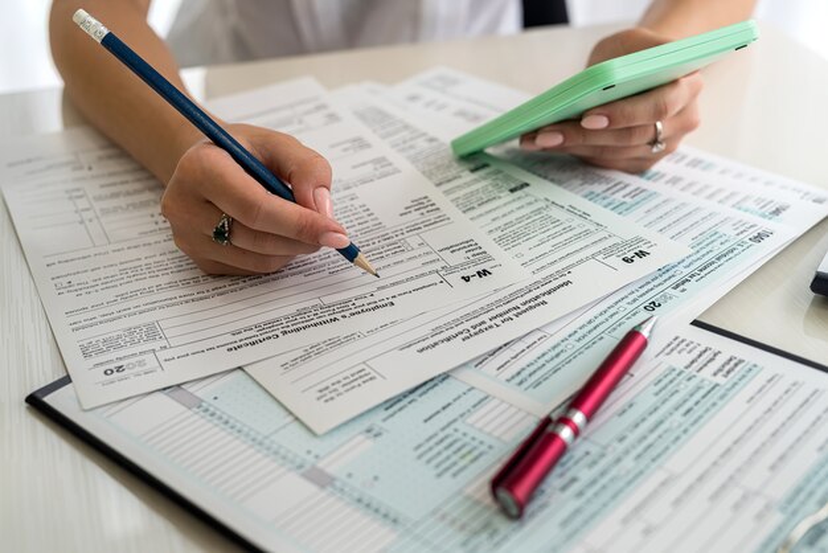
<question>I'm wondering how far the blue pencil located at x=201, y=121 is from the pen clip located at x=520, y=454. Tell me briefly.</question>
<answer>Around 9.3 inches, point to point.</answer>
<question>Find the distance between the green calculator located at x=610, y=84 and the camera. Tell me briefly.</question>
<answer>About 25.8 inches from the camera.</answer>
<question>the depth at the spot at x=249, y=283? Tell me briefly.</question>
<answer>Somewhere near 25.6 inches.</answer>
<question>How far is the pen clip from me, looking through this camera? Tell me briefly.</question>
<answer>I'd estimate 21.0 inches.</answer>
